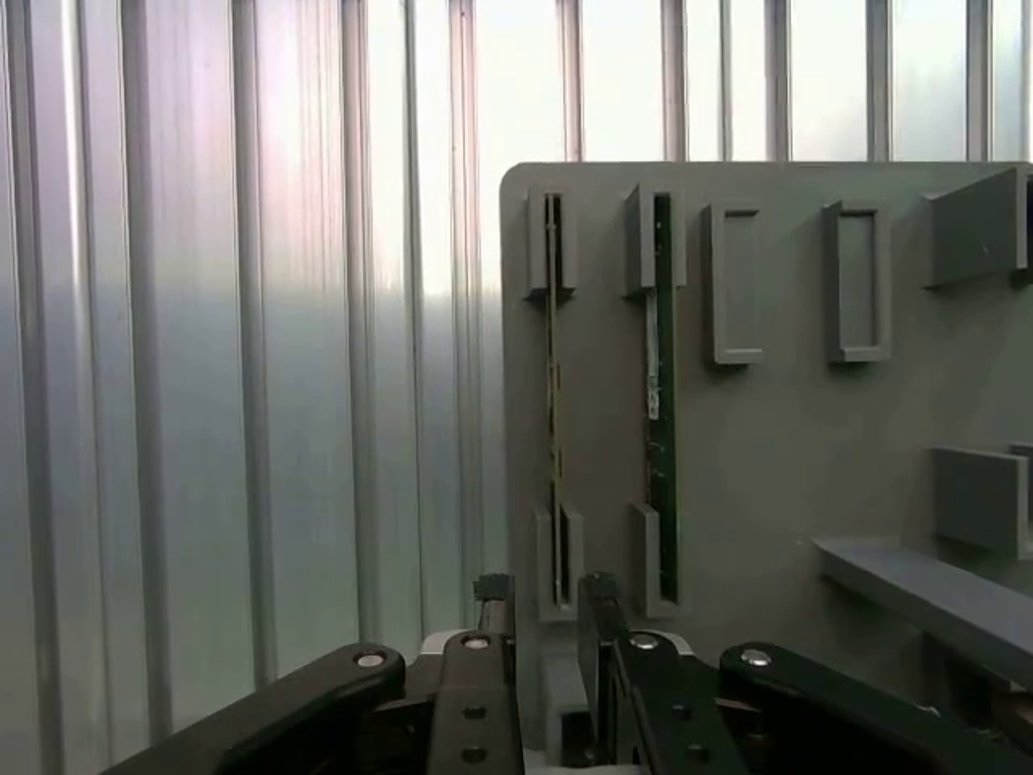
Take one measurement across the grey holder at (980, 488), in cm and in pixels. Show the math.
True size ≈ 3.3 cm
Opposite edges: (982, 451), (982, 548)
Apparent size = 548 - 451 = 97 px
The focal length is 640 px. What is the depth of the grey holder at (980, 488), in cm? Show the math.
Depth = focal length · true size / apparent size = 640 · 3.3 / 97 = 21.8 cm
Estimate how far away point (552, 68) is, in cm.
23.8
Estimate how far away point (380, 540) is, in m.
0.239
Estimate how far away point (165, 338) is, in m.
0.235
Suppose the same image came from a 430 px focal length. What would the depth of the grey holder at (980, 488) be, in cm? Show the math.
Depth = focal length · true size / apparent size = 430 · 3.3 / 97 = 14.6 cm
